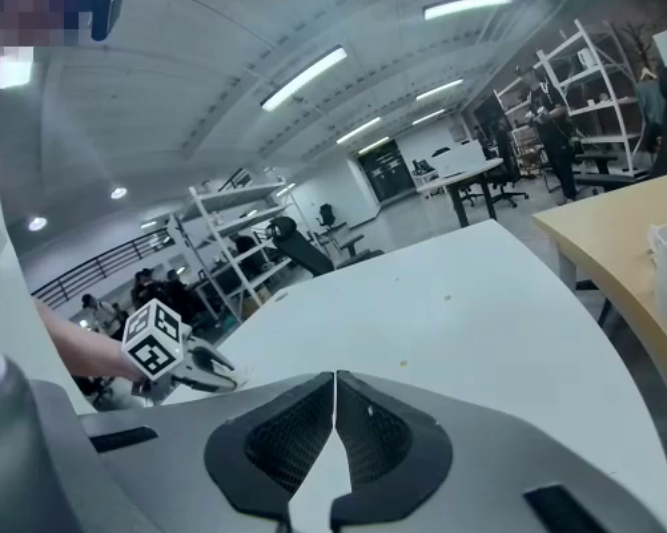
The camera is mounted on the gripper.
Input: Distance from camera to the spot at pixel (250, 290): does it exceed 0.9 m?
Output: yes
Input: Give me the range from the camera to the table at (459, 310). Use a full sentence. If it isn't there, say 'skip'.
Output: The distance from the camera to the table at (459, 310) is 0.24 m.
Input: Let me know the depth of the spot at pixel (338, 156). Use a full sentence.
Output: The spot at pixel (338, 156) sits 5.14 m from the camera.
